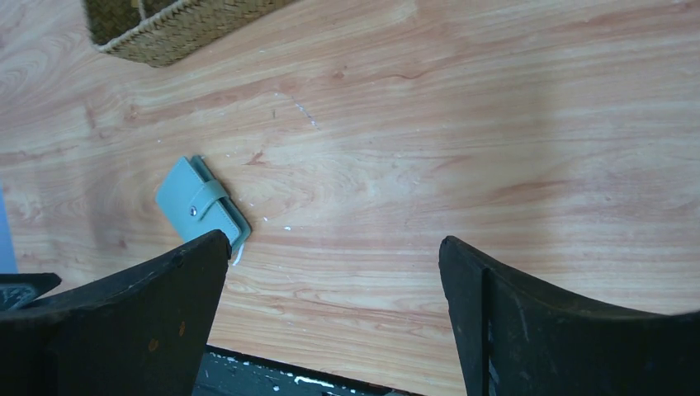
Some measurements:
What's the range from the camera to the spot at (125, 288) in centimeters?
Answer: Roughly 8.9 cm
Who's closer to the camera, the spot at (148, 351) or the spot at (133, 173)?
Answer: The spot at (148, 351)
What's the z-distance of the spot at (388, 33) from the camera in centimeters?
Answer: Roughly 25.6 cm
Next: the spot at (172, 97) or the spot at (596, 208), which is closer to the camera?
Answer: The spot at (596, 208)
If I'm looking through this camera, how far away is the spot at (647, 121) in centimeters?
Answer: Roughly 19.5 cm
